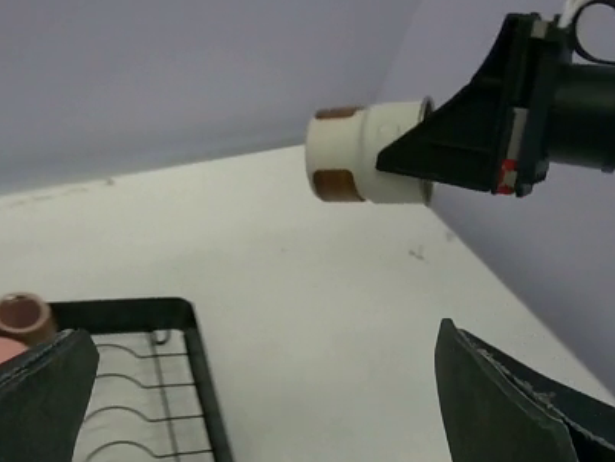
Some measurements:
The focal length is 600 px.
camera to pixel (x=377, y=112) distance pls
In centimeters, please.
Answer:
41.4 cm
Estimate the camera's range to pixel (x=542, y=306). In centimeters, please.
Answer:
87.1 cm
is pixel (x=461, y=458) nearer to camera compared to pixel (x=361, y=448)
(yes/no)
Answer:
yes
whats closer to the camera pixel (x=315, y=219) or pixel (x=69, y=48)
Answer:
pixel (x=69, y=48)
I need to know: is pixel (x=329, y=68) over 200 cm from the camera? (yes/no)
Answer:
no
